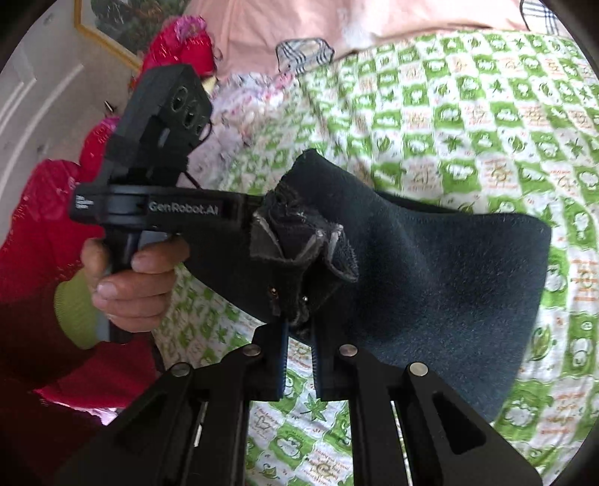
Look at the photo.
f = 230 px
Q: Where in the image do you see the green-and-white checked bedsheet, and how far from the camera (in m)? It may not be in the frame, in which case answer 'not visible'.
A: x=468, y=112, 0.176m
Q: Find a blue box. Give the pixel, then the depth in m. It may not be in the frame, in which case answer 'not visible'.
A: not visible
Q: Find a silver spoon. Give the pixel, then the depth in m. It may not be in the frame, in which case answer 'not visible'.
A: not visible
